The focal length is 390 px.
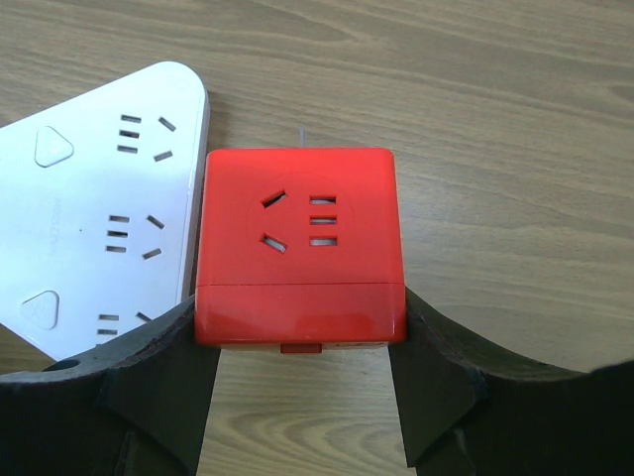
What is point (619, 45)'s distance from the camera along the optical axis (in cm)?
21.0

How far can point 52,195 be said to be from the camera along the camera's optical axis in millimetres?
156

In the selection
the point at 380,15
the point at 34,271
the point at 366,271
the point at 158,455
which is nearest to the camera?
the point at 158,455

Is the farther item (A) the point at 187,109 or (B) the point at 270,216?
(A) the point at 187,109

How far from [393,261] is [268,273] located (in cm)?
3.6

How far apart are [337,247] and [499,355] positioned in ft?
0.164

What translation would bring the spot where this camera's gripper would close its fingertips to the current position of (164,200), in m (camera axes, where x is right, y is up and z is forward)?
(-0.060, 0.036, 0.017)

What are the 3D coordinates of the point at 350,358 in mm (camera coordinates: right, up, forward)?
(17, -62, 207)

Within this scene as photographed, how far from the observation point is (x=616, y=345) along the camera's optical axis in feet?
0.711

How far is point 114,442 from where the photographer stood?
6.9 centimetres

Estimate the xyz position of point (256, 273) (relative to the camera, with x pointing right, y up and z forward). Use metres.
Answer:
(-0.018, -0.009, 0.110)

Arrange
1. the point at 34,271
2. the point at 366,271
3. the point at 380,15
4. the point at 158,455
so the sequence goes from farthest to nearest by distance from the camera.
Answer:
the point at 380,15 > the point at 34,271 > the point at 366,271 > the point at 158,455

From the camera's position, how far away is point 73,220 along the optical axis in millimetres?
158

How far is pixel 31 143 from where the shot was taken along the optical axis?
153 millimetres

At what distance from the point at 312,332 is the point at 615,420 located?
0.075 meters

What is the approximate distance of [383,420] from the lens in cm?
20.9

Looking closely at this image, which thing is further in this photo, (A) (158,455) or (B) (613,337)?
(B) (613,337)

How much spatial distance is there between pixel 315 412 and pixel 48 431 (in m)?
0.170

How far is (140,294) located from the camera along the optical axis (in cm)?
16.6

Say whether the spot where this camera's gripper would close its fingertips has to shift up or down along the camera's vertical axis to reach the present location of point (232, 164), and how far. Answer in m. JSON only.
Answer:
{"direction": "up", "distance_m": 0.043}

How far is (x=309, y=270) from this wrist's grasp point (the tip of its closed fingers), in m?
0.041

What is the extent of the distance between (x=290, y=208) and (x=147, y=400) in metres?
0.061

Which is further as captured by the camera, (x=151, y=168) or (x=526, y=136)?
(x=526, y=136)

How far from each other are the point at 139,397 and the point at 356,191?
0.077m

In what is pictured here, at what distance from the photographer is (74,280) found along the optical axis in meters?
0.159

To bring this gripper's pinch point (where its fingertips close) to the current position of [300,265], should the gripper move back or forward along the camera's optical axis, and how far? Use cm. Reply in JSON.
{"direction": "back", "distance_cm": 3.9}

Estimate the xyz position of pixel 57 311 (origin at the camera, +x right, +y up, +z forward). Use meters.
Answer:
(-0.107, -0.029, 0.158)
